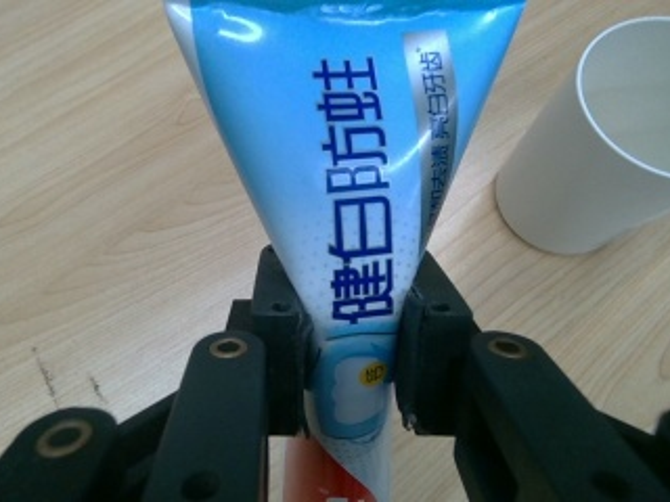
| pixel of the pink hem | No pink hem in view. |
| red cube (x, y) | Can't see any red cube. |
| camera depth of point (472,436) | 7.5 centimeters. |
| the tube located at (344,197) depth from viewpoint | 7.8 centimeters. |
